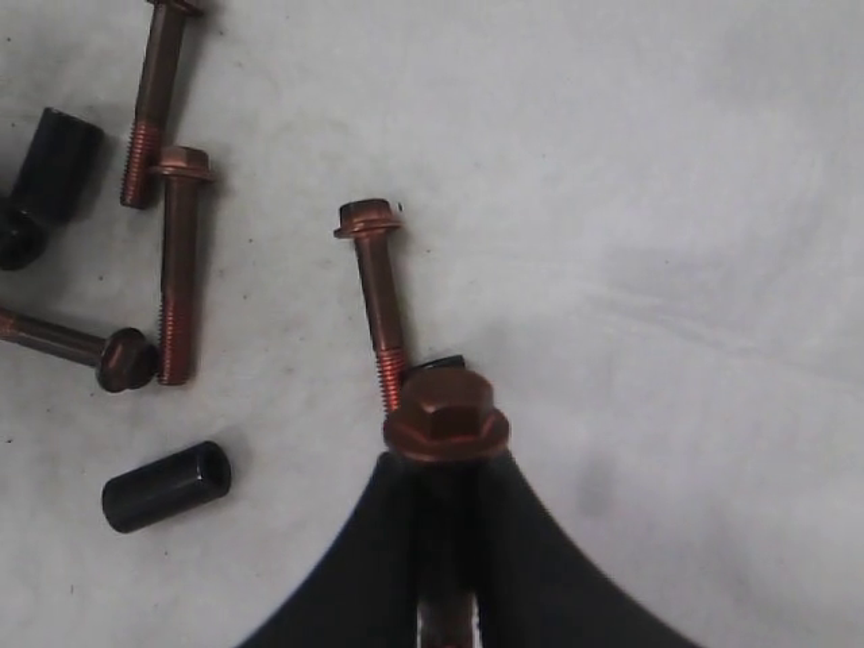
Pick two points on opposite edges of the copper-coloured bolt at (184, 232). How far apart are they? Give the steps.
Actual size ≈ 7.1 cm
Edges: (182, 147), (188, 379)
Apparent size = sqrt((188 - 182)^2 + (379 - 147)^2) = 232 px
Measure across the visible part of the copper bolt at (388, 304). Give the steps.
Actual size ≈ 5.0 cm
Edges: (360, 202), (406, 364)
Apparent size = sqrt((406 - 360)^2 + (364 - 202)^2) = 168 px
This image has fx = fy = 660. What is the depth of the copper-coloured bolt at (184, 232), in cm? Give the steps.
Distance = focal length * actual size / apparent size = 660 * 7.1 / 232 = 20.2 cm
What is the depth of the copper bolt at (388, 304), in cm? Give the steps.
Distance = focal length * actual size / apparent size = 660 * 5.0 / 168 = 19.6 cm
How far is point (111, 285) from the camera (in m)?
0.212
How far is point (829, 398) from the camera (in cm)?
18.0
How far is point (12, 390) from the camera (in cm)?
21.6
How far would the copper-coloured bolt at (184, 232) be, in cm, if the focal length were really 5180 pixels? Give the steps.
Distance = focal length * actual size / apparent size = 5180 * 7.1 / 232 = 158.5 cm
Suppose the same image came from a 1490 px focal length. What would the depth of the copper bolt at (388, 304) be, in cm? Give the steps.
Distance = focal length * actual size / apparent size = 1490 * 5.0 / 168 = 44.3 cm
